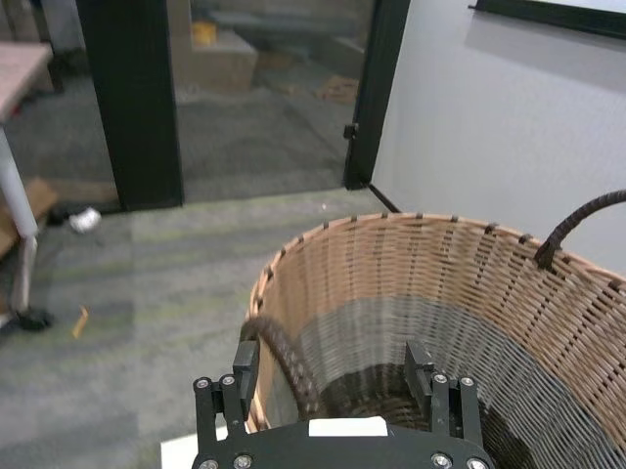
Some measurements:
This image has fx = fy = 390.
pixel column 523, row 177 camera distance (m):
1.33
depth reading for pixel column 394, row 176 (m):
2.04
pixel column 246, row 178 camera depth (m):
2.01
